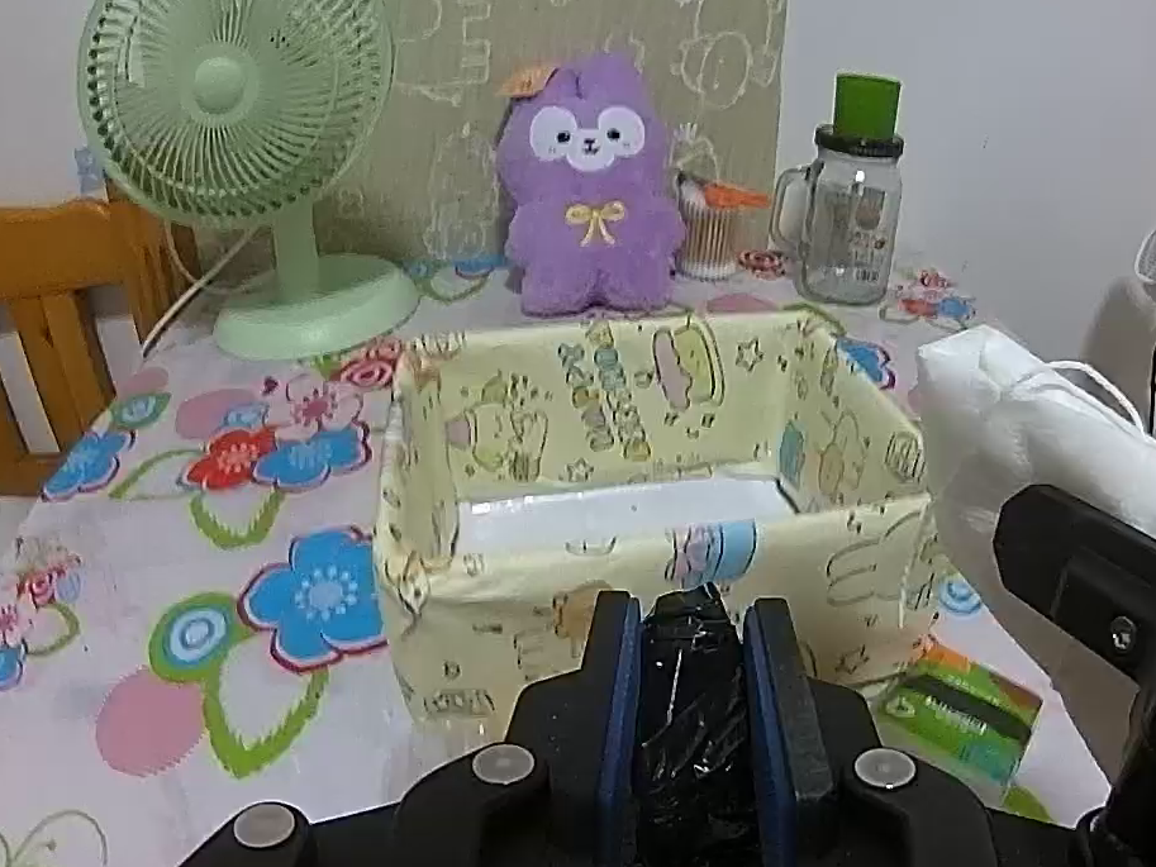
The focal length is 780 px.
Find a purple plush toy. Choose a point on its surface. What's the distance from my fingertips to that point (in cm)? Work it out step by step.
Where the fingertips would meet: at (681, 617), depth ≈ 13.1 cm
Purple plush toy: at (594, 190), depth ≈ 56.7 cm
Ahead = object depth − fingertip depth = 56.7 − 13.1 = 43.6 cm
Right of the fingertips ≈ -6.6 cm
Down from the fingertips ≈ -20.3 cm
Total distance = √(ahead² + right² + down²) = √(43.6² + (-6.6)² + (-20.3)²) = 48.5 cm
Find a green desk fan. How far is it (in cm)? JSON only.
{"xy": [239, 101], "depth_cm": 38.1}
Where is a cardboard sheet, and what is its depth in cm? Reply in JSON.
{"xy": [588, 38], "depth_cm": 61.6}
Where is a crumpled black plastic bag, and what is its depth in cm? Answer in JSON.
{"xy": [695, 747], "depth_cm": 10.4}
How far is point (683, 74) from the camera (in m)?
0.648
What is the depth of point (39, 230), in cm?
53.9
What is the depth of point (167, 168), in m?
0.394
